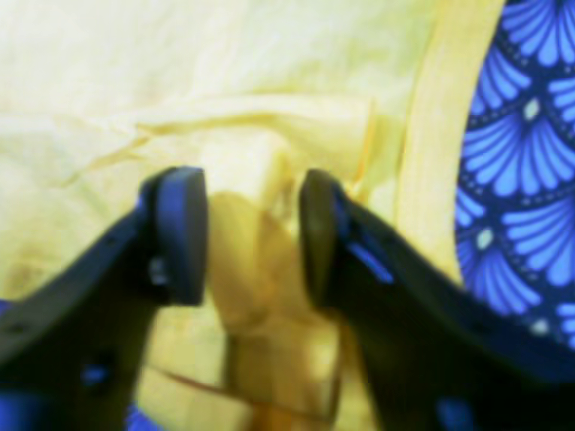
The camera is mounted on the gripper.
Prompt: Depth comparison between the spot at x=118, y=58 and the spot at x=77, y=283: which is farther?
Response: The spot at x=118, y=58.

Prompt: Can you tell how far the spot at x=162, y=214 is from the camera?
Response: 83 millimetres.

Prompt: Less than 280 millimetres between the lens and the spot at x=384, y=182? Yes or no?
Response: Yes.

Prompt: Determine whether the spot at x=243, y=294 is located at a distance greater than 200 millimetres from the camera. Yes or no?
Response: No.

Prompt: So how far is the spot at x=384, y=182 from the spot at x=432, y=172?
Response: 15 millimetres.

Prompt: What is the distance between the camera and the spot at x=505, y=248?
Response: 107 millimetres.

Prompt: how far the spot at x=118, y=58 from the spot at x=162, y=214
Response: 118 millimetres.

